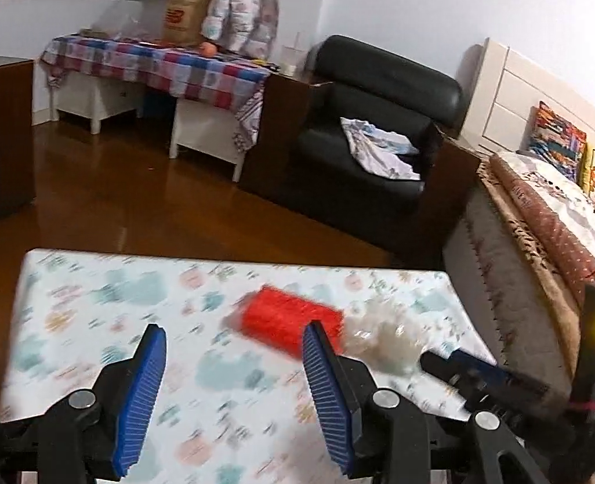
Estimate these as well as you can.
**Question:** camera to point 19,126 distance pls
**Answer:** 81.5 centimetres

**Question:** How much distance separates the camera from point 275,298?
**Answer:** 32.7 centimetres

**Question:** Q: distance between point 71,356 and point 275,298?
**Answer:** 18.6 centimetres

**Question:** Depth estimate for point 336,371, please.
**Answer:** 9.2 centimetres

**Question:** Distance from point 450,241 to point 67,63?
**Answer:** 205.8 centimetres

**Question:** closest to cam between point 450,241 and point 71,356?
**Answer:** point 71,356

